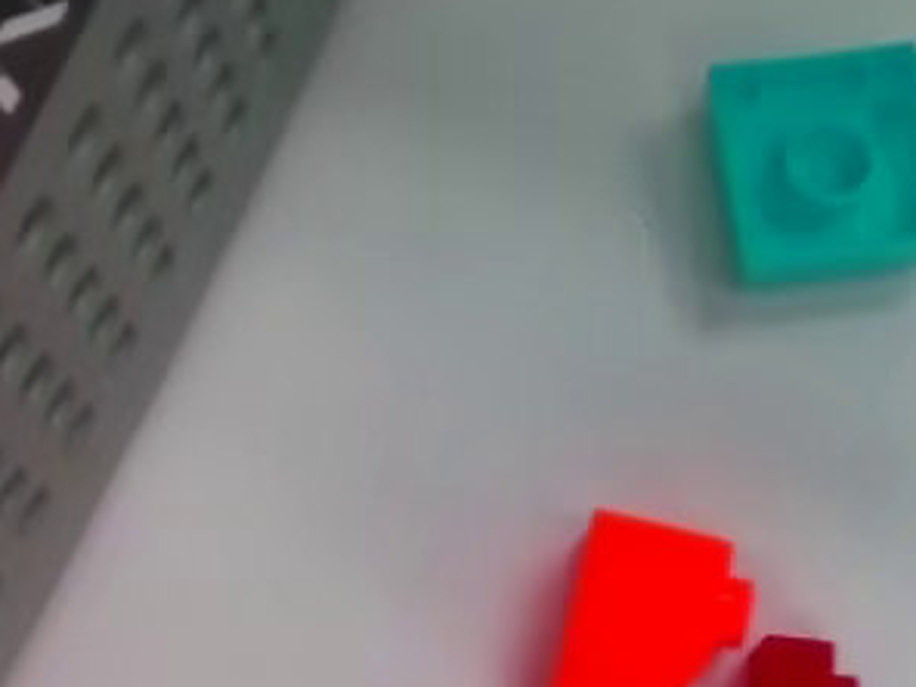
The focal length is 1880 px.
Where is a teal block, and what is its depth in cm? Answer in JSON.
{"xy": [830, 162], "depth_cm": 27.1}
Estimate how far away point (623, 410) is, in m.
0.261
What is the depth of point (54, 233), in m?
0.184
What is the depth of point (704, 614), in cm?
23.8
